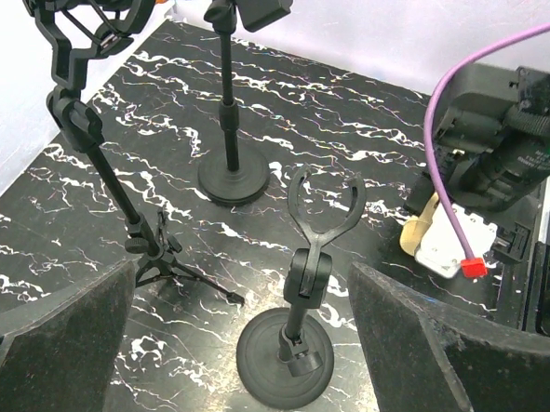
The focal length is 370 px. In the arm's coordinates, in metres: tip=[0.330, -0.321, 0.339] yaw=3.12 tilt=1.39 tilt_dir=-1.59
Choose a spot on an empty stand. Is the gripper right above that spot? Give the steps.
Empty stand: pixel (301, 279)
Where the gripper would land: (248, 374)
Gap right in the picture ≈ 0.029 m
Gap up in the picture ≈ 0.008 m
Picture right, in the arm's axes = (cos(yaw), sin(yaw)) = (cos(3.12), sin(3.12)) = (-1.000, 0.022)
Picture up, in the arm's axes = (-sin(yaw), cos(yaw)) = (-0.022, -1.000)
Move = gap right × picture right + gap up × picture up = 0.029 × (-1.000, 0.022) + 0.008 × (-0.022, -1.000) = (-0.029, -0.007) m
New position = tip + move = (0.330, -0.321) + (-0.029, -0.007) = (0.301, -0.328) m
Length of the move = √((-0.029)² + (-0.007)²) = 0.030 m
Lined up (within 0.02 m)? 0.030 ≥ 0.02, so no
